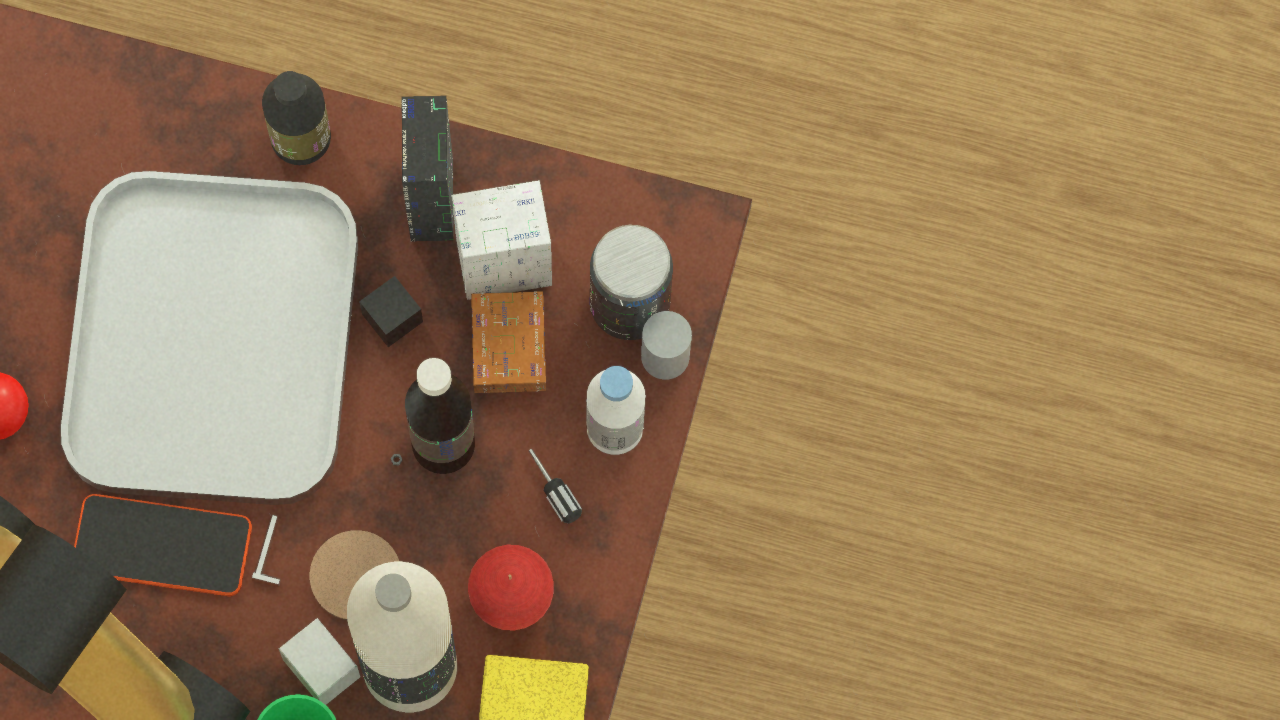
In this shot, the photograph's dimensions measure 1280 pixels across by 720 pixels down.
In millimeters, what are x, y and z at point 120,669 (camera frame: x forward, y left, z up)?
(2982, 438, -261)

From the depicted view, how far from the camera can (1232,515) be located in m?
4.185

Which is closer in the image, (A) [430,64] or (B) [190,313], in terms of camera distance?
(B) [190,313]

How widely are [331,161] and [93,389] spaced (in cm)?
31.9

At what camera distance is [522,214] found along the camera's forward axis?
10.758 feet

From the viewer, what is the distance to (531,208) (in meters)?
3.281

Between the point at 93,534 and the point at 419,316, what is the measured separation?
36.8 centimetres

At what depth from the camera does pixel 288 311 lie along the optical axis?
3.380 meters

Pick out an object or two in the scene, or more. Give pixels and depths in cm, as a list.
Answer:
- box [503, 239]: 327.2 cm

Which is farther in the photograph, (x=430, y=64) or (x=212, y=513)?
(x=430, y=64)

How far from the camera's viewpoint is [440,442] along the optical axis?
3.232 m

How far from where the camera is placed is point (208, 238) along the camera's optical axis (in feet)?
11.155

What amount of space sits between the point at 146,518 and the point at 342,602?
20.1cm

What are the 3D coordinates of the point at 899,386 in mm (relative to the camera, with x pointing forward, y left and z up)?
(4225, -310, -32)

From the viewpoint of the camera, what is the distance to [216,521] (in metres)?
3.315

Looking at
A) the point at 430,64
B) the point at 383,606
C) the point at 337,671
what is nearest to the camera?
the point at 383,606

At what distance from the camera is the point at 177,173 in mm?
3396

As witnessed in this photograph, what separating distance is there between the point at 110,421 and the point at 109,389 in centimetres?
3.2
